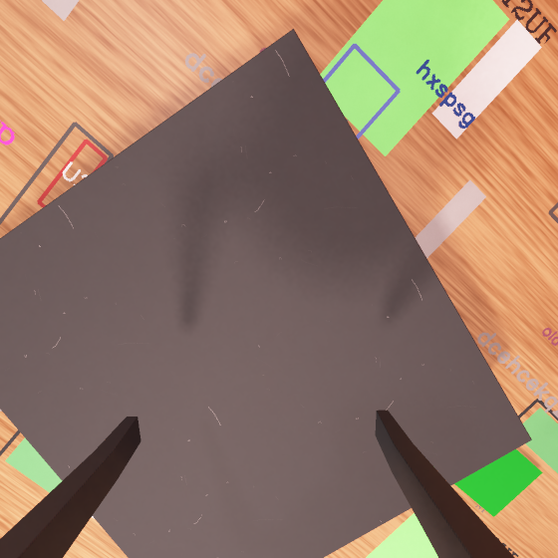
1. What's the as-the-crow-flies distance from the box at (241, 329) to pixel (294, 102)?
around 4.5 inches
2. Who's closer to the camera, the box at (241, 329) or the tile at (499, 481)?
the box
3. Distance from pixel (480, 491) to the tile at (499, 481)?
around 0.6 inches
